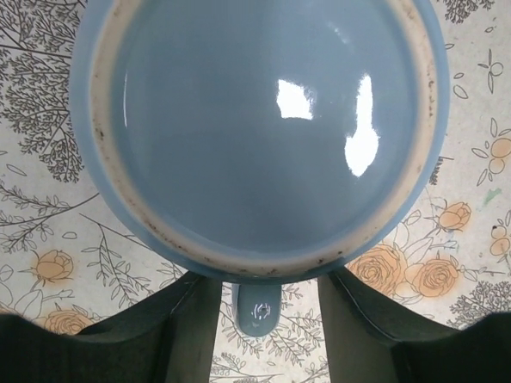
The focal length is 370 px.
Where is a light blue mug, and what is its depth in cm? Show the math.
Pixel: (258, 108)
Edges: (87, 168), (432, 168)
Apparent size = 432 - 87 = 345 px
True size ≈ 9.9 cm
Distance = focal length · true size / apparent size = 370 · 9.9 / 345 = 10.6 cm
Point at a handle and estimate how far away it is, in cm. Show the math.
Pixel: (255, 299)
Edges: (234, 310), (279, 310)
Apparent size = 279 - 234 = 45 px
True size ≈ 1.6 cm
Distance = focal length · true size / apparent size = 370 · 1.6 / 45 = 13.2 cm
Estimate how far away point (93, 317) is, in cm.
20.4
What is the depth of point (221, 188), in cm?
10.2
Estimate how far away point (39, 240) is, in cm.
18.6
